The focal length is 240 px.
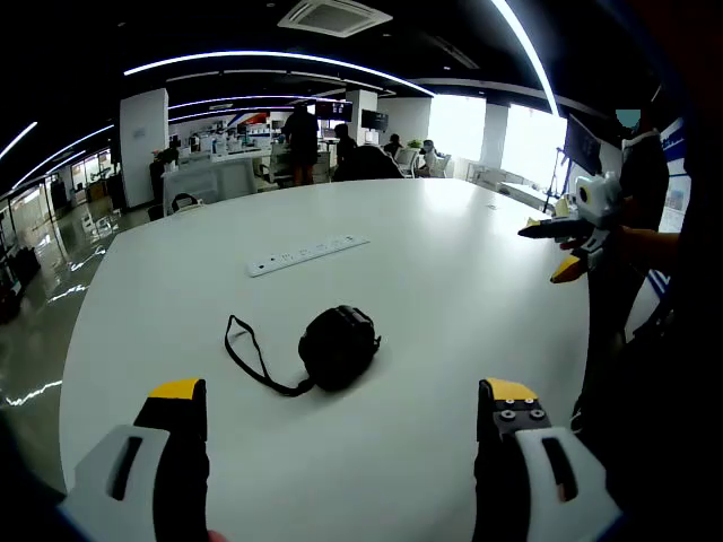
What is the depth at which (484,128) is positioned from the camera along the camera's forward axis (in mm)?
4364

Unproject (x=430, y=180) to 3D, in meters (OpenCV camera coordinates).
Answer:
(0.560, -0.683, 1.563)

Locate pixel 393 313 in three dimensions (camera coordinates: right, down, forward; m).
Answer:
(0.066, 0.064, 0.383)

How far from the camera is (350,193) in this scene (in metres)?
1.002

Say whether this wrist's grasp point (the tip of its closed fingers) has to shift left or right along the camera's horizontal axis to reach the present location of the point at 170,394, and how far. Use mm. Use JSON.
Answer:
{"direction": "left", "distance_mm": 84}

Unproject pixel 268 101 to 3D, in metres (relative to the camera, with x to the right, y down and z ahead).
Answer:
(-2.314, -4.722, 4.916)

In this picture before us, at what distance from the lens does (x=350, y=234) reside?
630mm

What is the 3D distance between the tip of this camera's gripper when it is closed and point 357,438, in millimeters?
149

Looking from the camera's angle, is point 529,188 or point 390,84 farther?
point 390,84

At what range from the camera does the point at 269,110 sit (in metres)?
5.156

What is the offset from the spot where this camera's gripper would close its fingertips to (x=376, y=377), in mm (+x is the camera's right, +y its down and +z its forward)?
(26, 71, 163)

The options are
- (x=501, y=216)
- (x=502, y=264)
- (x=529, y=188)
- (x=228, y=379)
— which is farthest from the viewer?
(x=529, y=188)

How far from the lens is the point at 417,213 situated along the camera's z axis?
833 mm

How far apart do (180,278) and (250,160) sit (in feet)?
2.619

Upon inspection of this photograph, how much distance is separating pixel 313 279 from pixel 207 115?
6.693 meters

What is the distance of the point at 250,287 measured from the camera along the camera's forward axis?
409 mm

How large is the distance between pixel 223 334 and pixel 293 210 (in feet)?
1.811

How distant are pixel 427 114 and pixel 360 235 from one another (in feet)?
21.508

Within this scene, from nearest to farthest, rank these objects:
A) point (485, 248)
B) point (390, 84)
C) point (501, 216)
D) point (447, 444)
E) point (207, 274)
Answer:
point (447, 444), point (207, 274), point (485, 248), point (501, 216), point (390, 84)

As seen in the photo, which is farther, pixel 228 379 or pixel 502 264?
pixel 502 264

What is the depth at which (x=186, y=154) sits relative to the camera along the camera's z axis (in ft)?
11.577

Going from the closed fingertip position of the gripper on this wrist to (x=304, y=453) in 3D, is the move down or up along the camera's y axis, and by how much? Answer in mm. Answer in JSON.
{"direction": "down", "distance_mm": 125}

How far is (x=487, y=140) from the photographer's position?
4.430 m

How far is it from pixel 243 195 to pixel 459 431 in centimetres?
111.7

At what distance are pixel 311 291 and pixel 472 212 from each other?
2.889ft

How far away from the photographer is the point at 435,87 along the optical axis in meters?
4.867

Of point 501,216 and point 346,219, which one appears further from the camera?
point 501,216
